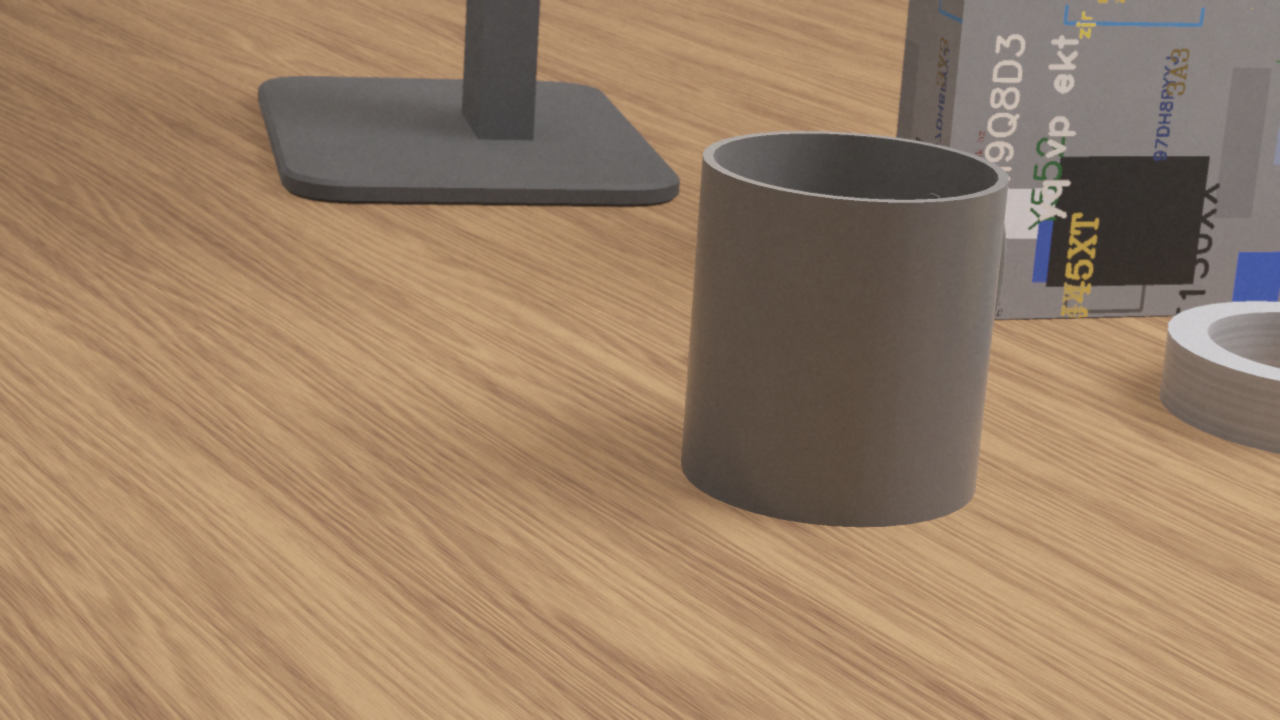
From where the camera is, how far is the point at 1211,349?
834 mm

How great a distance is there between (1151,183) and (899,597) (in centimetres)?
31.5

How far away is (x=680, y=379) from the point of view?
0.847 m

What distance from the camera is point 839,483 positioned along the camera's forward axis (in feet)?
2.362

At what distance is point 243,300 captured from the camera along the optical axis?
903 mm

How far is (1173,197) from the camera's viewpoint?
37.10 inches

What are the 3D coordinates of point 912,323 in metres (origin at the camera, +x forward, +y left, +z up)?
(0.709, -0.076, 0.010)

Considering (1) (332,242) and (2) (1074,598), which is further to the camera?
(1) (332,242)

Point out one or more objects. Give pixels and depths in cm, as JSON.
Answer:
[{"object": "monitor", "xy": [463, 132], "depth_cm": 114.3}]

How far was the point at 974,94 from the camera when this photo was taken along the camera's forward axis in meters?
0.908

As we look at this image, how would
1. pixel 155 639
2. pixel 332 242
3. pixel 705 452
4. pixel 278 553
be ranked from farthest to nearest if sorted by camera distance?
pixel 332 242 → pixel 705 452 → pixel 278 553 → pixel 155 639

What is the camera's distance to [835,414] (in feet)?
2.343

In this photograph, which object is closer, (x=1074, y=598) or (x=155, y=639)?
(x=155, y=639)

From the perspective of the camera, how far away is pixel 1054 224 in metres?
0.932

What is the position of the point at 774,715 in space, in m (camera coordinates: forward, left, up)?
(0.601, -0.032, -0.084)

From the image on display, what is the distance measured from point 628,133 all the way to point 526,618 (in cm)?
54.3

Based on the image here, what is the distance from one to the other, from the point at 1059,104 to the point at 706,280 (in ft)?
0.783
